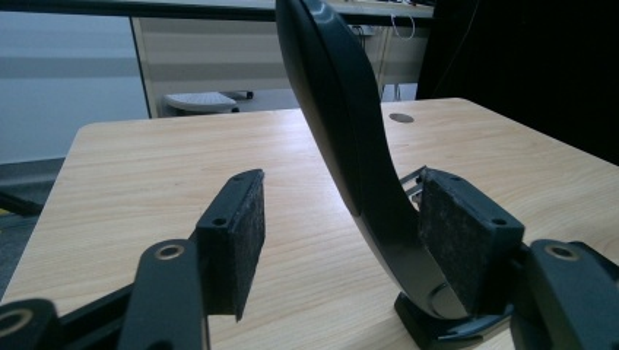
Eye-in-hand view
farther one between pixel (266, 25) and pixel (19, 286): pixel (266, 25)
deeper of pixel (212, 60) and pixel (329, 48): pixel (212, 60)
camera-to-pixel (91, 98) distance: 1264 millimetres
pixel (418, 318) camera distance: 235 millimetres
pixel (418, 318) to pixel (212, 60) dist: 1452 millimetres
